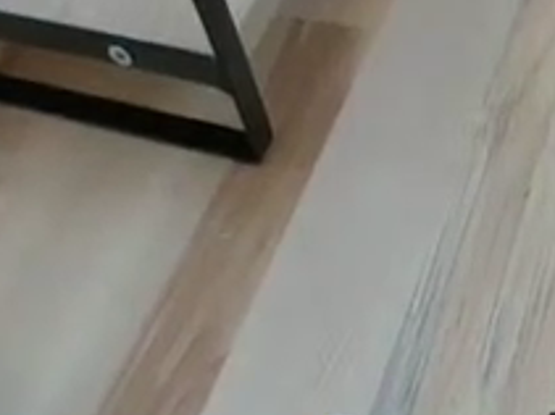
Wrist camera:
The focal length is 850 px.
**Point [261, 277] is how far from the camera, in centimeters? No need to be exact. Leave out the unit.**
25

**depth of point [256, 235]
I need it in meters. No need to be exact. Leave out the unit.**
0.26

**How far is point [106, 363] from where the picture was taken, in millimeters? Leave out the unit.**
245

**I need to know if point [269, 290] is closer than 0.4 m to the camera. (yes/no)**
Yes

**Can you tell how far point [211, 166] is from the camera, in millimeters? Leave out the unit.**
278

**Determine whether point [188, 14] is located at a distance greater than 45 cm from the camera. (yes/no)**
No

